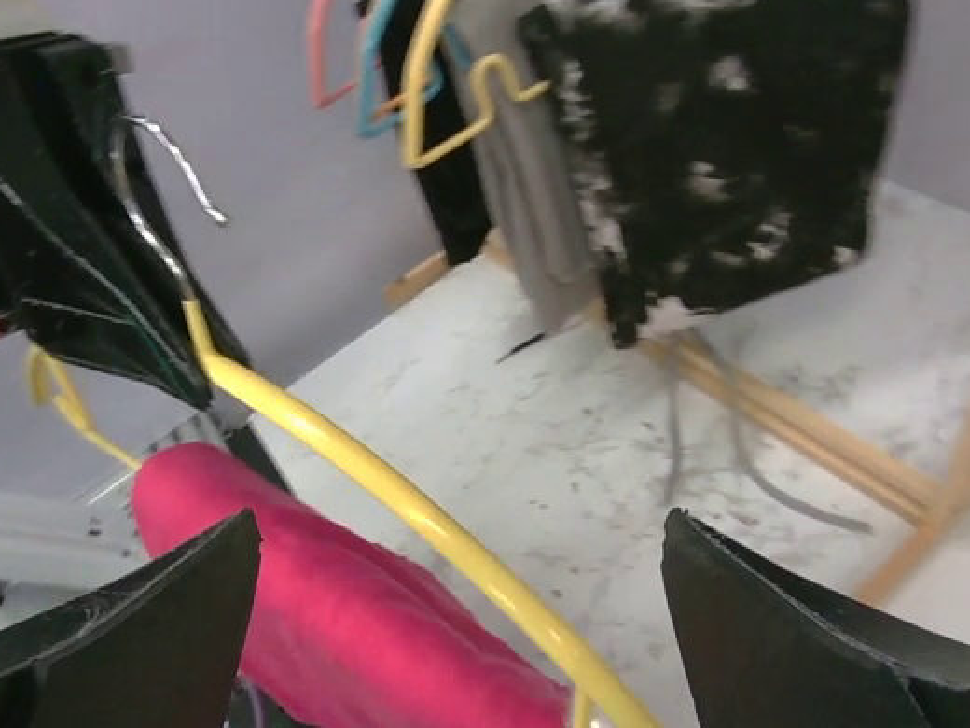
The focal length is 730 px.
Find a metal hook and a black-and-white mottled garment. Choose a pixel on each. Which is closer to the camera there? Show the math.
Metal hook: at (124, 122), depth ≈ 24.6 cm
Black-and-white mottled garment: at (724, 111), depth ≈ 45.1 cm
Compare the depths: 24.6 < 45.1
Answer: metal hook
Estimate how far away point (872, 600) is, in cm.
52.5
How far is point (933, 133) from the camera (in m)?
0.710
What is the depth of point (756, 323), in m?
0.723
